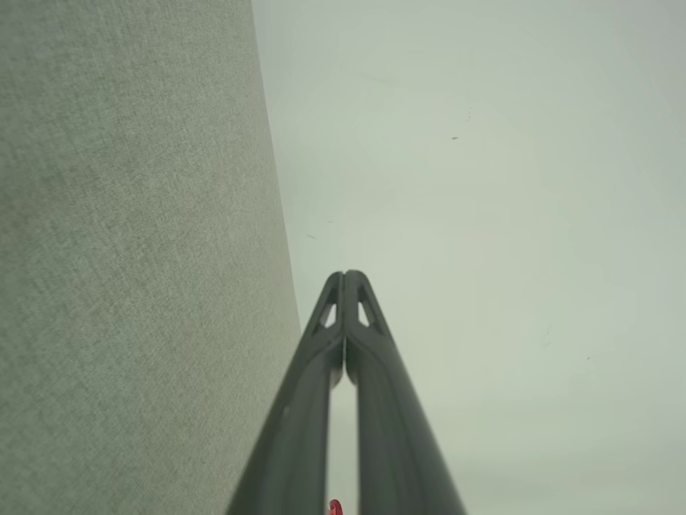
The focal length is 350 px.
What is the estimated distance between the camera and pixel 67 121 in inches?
6.24

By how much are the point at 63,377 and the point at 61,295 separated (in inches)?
1.51

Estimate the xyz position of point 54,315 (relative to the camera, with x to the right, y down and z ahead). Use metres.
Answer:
(-0.130, 0.026, 0.151)

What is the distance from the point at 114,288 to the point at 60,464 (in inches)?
3.43

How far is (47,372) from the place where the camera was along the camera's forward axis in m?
0.146

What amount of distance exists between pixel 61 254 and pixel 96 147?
0.058 metres

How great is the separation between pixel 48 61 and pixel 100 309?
0.117m

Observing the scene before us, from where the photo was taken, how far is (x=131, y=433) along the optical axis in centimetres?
19.2

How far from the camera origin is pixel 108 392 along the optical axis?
0.178 meters

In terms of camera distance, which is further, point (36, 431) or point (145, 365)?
point (145, 365)

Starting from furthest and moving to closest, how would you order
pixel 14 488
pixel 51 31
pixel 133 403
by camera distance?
1. pixel 133 403
2. pixel 51 31
3. pixel 14 488

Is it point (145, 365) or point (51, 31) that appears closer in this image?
point (51, 31)

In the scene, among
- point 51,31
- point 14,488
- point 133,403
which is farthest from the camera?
point 133,403

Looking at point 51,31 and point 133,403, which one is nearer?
point 51,31

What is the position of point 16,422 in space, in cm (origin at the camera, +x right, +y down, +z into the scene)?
(-13.3, 6.7, 13.1)

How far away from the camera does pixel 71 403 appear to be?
0.513 ft

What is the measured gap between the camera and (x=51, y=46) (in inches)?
5.95

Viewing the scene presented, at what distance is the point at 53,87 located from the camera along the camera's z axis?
0.497 ft

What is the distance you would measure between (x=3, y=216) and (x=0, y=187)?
0.037 feet

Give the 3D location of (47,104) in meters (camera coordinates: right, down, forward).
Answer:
(-0.130, -0.068, 0.149)

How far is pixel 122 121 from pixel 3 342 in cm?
11.7

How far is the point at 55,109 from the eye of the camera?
0.153 metres

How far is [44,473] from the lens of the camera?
0.142 metres
